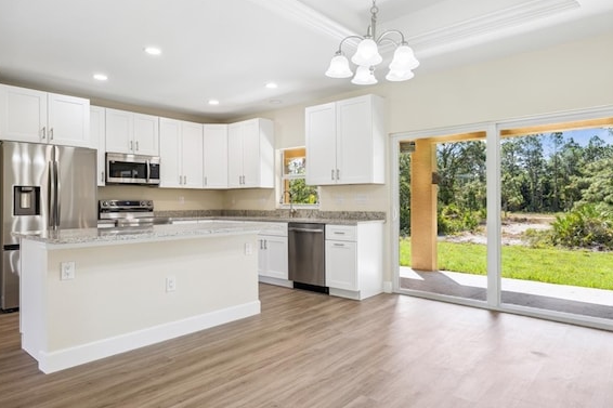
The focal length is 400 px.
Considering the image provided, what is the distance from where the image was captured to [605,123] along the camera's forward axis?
356 centimetres

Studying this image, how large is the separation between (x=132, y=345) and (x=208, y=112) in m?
4.35

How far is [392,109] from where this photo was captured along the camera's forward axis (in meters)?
4.92

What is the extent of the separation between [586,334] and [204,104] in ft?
17.8

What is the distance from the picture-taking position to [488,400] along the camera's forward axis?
2.26m

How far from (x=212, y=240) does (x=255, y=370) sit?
4.48ft

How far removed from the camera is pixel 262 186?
244 inches

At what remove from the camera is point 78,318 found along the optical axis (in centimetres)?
286

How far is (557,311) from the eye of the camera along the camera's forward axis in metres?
3.79

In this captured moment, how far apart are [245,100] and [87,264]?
3.53 metres

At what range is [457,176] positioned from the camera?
14.7 ft

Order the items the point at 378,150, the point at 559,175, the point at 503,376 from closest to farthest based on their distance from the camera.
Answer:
1. the point at 503,376
2. the point at 559,175
3. the point at 378,150

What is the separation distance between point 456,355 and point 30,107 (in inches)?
196

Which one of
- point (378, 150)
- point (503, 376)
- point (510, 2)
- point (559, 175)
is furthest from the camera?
point (378, 150)

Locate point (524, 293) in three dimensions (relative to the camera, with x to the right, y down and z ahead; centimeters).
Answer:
(225, 93, 407)

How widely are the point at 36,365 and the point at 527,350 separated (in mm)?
3586

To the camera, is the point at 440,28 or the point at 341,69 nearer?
the point at 341,69

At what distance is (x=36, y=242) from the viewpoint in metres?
2.83

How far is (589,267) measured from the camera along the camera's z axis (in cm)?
368

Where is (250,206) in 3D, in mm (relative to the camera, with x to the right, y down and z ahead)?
(-941, 36, 6789)

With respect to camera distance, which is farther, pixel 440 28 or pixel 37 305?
pixel 440 28

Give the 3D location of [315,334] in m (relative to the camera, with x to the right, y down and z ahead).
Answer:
(0.08, 1.12, 3.43)

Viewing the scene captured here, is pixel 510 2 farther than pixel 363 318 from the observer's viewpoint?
No
